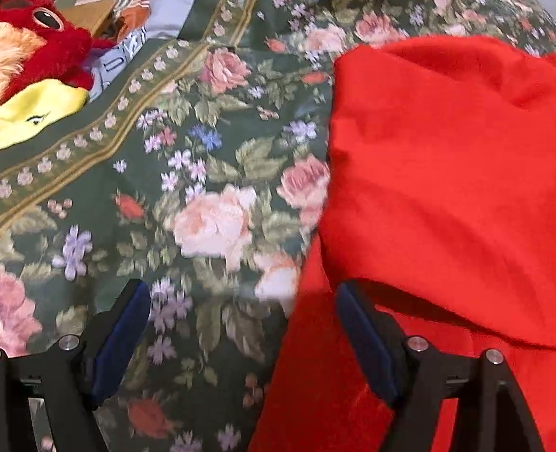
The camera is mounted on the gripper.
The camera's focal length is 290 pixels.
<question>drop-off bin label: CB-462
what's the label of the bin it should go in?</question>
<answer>CB-462</answer>
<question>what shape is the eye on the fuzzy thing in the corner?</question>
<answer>it's round.</answer>
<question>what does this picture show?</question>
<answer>it shows a robot gripper over a red cloth spread out on a flowery dark green cover.</answer>
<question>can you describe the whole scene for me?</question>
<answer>a bright red piece of cloth lies partly folded on a dark green fabric covered in pink, peach and purple flowers. in the top left corner there's a fuzzy red toy-like thing with a big eye, next to something yellow. two dark gripper parts reach in from the bottom edge.</answer>
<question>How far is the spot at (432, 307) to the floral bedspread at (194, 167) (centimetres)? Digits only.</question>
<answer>16.4</answer>
